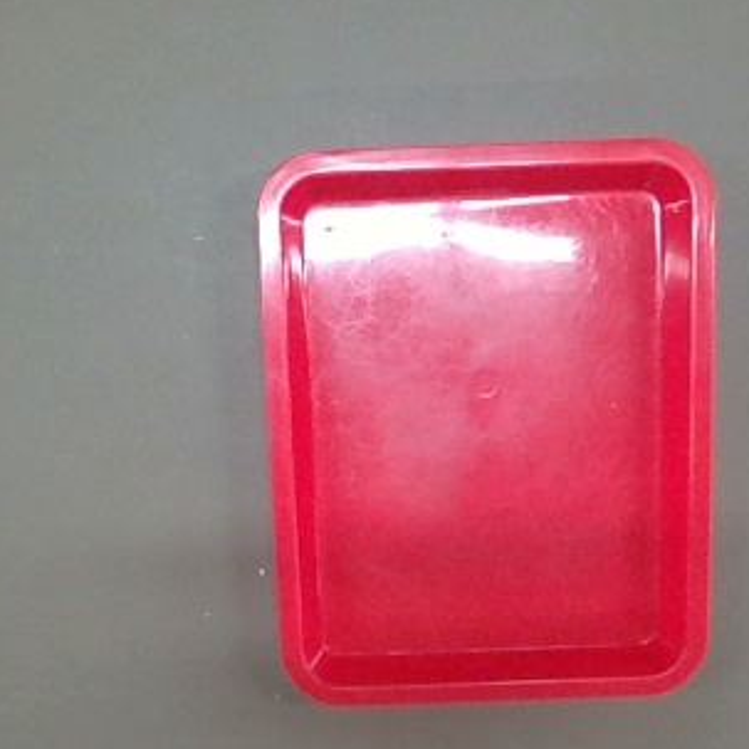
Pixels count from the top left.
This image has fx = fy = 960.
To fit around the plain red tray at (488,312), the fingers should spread 10.4 in.
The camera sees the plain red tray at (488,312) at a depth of 23.1 in.
